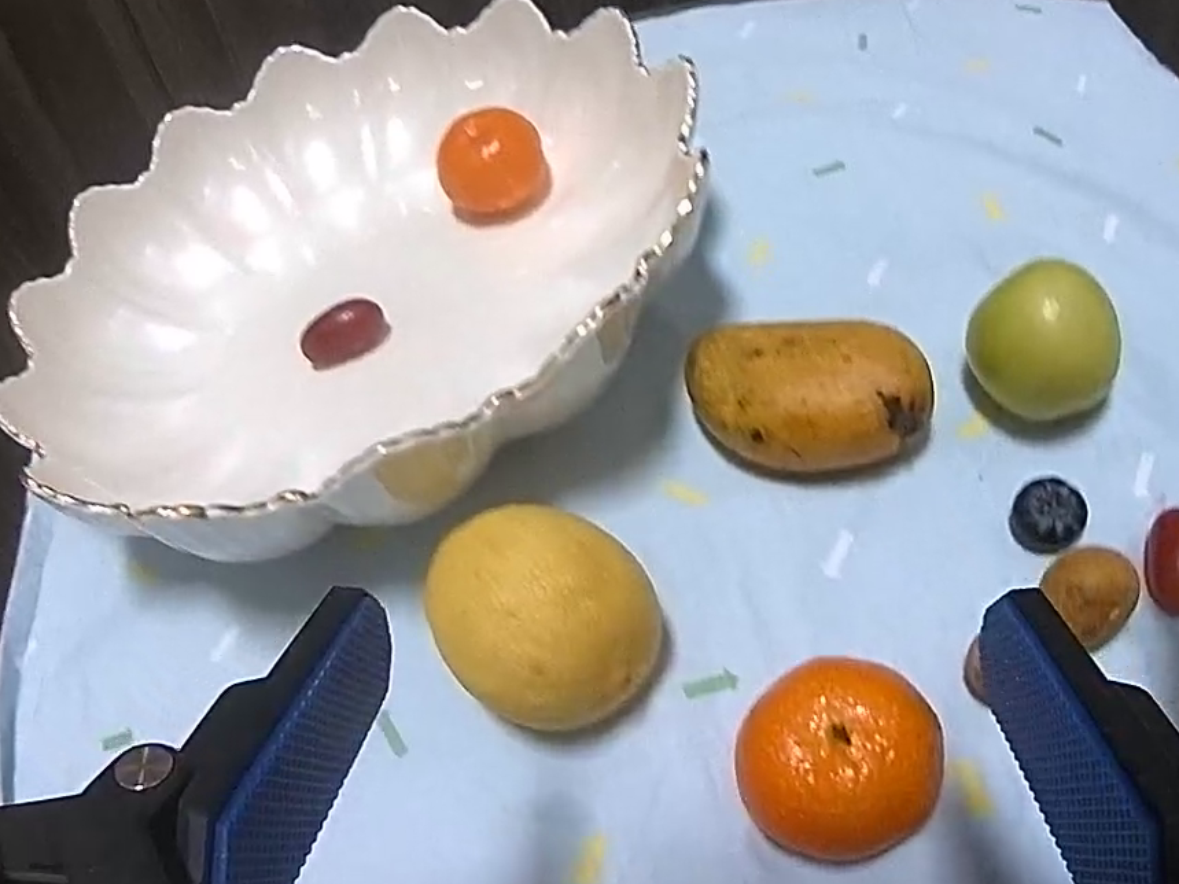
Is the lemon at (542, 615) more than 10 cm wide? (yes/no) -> no
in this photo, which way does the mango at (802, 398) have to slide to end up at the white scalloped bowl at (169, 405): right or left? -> left
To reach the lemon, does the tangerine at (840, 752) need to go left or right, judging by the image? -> left
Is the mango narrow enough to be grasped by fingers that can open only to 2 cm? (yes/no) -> no
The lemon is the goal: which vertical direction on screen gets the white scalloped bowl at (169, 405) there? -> down
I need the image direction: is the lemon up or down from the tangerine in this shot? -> up
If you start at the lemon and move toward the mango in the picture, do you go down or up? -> up
